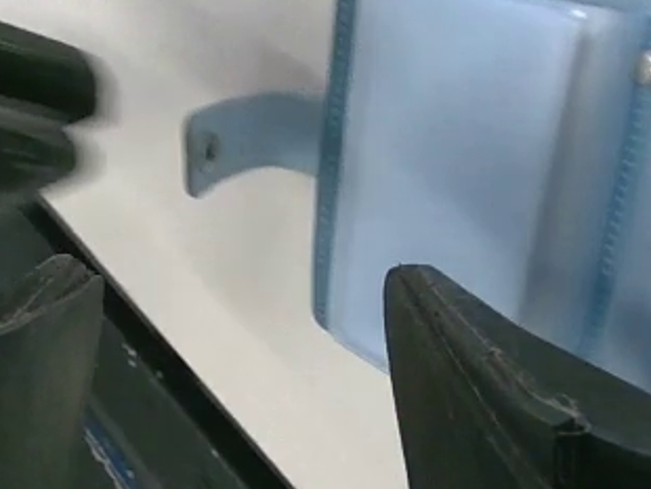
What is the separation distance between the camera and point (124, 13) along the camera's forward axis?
0.889 ft

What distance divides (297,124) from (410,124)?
0.043 m

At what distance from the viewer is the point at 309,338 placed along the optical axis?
0.239 metres

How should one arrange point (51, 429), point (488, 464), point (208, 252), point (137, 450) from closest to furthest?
point (488, 464) < point (51, 429) < point (208, 252) < point (137, 450)

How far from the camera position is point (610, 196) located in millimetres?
152

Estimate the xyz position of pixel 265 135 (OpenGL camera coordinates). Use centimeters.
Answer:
(-1.5, 2.7, -20.4)

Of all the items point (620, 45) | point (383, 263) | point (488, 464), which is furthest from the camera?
point (383, 263)

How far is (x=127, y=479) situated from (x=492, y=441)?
28.8cm

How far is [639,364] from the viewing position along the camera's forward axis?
0.523ft

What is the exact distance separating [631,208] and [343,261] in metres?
0.075

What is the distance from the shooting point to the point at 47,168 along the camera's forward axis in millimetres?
146

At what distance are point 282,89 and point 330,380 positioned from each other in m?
0.083

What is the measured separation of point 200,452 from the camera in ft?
0.982

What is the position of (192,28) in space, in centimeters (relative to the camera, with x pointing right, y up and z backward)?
(-4.1, 6.6, -24.5)

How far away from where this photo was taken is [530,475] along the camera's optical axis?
7.6 cm

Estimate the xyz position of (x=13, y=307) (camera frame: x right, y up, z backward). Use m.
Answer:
(-0.041, -0.008, -0.107)

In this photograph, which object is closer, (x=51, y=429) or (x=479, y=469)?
(x=479, y=469)

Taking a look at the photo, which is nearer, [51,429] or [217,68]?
[51,429]

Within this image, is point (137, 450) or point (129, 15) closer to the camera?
point (129, 15)

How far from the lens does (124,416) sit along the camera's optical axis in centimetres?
33.6

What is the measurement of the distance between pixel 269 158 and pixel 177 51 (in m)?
0.066

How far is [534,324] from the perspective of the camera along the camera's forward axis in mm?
171

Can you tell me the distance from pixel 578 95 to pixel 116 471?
0.890 feet
